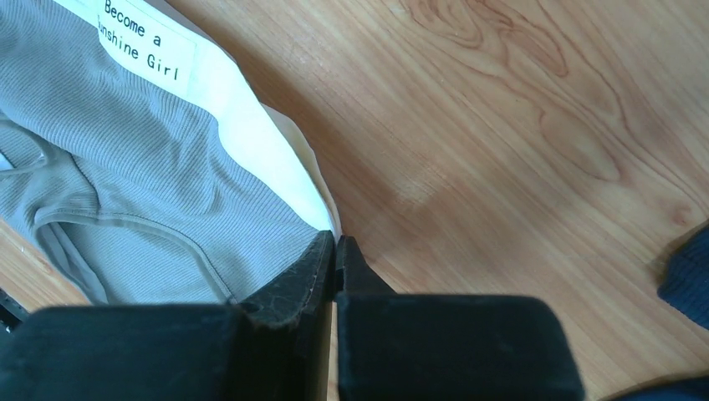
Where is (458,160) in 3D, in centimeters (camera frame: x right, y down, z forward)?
(5.1, -1.8, 17.1)

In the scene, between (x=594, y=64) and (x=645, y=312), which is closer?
(x=594, y=64)

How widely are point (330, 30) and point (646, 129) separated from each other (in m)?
0.14

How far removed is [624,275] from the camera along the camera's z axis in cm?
16.8

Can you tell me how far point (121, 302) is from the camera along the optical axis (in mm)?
253

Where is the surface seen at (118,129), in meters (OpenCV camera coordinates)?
(-0.124, -0.037, 0.190)

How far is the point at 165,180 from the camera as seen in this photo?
7.60 inches

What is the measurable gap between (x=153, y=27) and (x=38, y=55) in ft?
0.28

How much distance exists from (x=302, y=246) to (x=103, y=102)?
0.13 meters

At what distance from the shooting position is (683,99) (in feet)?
0.47

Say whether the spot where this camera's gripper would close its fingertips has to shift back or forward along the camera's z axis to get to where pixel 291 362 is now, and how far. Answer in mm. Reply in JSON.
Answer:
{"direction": "back", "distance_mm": 93}

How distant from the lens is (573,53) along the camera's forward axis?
0.479 ft

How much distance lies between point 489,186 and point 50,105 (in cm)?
23.2

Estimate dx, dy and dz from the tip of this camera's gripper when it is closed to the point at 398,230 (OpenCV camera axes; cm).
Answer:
(3.1, -0.1, 4.0)

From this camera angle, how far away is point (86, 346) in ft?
0.10

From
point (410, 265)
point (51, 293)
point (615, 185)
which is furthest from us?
point (51, 293)

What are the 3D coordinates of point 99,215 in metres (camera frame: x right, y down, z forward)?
(-0.158, 0.011, 0.222)

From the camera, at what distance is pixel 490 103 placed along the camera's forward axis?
160mm

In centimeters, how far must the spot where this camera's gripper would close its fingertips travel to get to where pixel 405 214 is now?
5.1

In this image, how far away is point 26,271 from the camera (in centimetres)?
27.5

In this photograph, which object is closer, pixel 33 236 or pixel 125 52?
pixel 125 52

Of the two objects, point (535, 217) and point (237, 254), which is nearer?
point (535, 217)

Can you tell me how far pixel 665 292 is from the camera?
15.1cm

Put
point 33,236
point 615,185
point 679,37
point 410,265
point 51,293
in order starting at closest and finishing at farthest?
point 679,37 → point 615,185 → point 410,265 → point 33,236 → point 51,293

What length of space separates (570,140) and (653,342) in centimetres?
11.1

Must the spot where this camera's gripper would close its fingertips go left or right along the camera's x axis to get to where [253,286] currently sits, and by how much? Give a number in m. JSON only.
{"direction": "left", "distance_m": 0.052}

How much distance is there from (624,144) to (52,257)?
0.34 m
